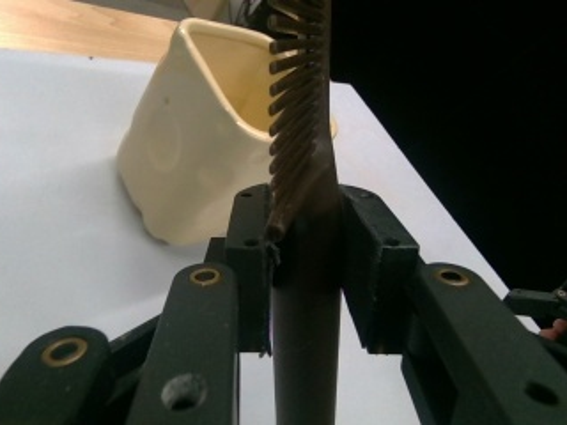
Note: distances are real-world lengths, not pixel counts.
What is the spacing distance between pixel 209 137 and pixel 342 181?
0.858 ft

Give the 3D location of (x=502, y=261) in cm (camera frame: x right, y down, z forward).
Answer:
(61.0, 13.6, 110.0)

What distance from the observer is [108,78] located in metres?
0.293

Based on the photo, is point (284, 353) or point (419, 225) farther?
point (419, 225)

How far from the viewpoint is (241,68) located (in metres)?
0.239

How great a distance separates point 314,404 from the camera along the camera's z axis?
10.1cm

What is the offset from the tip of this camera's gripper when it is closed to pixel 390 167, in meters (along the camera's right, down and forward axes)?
(0.135, -0.061, 0.395)

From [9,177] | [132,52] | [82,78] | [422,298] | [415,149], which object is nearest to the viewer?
[422,298]

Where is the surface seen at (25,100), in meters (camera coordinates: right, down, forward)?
(-0.166, -0.073, 0.238)

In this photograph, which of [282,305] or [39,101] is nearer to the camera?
[282,305]

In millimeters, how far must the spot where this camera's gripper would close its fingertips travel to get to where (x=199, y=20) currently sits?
140

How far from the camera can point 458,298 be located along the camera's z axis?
0.068m

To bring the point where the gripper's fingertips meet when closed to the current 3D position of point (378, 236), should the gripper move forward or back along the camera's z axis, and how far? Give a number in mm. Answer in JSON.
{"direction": "back", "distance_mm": 33}

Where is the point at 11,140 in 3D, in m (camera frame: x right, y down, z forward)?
(-0.160, -0.042, 0.218)

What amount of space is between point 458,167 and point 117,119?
1.067 m

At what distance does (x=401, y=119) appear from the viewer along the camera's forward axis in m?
1.229

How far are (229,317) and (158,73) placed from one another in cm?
16.9

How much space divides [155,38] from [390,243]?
1.322 ft

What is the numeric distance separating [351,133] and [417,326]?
44.0 cm

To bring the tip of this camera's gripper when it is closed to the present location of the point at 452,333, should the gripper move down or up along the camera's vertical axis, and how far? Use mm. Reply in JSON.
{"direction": "down", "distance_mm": 17}

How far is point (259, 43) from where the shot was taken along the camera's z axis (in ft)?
0.758

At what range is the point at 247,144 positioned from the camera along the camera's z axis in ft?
0.561

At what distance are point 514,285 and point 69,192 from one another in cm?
117.6

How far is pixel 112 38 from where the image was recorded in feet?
1.166

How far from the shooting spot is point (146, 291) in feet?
0.710

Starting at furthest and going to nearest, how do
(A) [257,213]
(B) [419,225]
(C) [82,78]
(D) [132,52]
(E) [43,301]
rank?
(B) [419,225]
(D) [132,52]
(C) [82,78]
(E) [43,301]
(A) [257,213]
